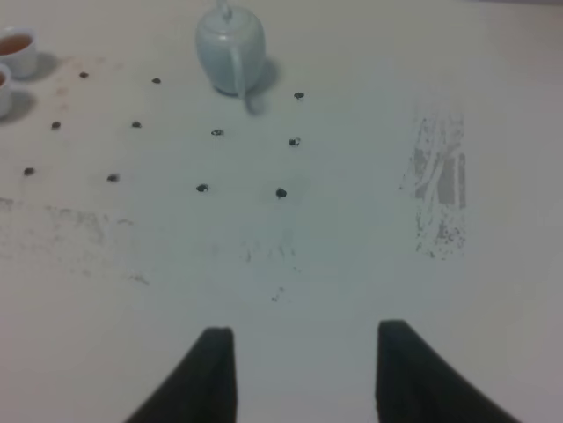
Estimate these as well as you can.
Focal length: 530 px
Along the gripper's axis, how far is the teapot seen at (x=230, y=48) ahead of the jaws? Tell me briefly. Answer: Something like 42.8 centimetres.
Q: lateral offset of the teapot seen at (x=230, y=48) from the end effector's fingertips. Tell me briefly. Answer: From here, 5.0 centimetres left.
Based on the hand-eye camera, up or down to aim at the teapot seen at (x=230, y=48)? Tell me briefly. Answer: Up from the camera's view.
